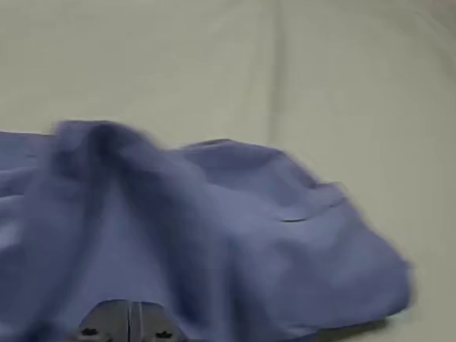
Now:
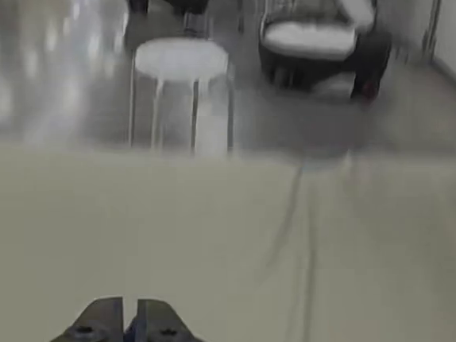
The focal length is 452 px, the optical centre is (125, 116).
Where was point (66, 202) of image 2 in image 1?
out of view
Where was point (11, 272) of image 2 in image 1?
out of view
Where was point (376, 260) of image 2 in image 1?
[336, 9]
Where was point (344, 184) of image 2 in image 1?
out of view
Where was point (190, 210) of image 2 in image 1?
out of view
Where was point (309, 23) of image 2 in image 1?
out of view
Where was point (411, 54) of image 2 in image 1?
out of view
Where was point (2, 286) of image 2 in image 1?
out of view
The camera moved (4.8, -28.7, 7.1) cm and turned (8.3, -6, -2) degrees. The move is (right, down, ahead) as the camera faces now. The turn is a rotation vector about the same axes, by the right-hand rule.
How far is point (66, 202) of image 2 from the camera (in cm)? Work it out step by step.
Match in image 1: out of view, so can't triangulate
Depth by eye ≈ 76.4 cm
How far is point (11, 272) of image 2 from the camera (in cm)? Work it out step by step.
Match in image 1: out of view, so can't triangulate
Depth by eye ≈ 61.0 cm
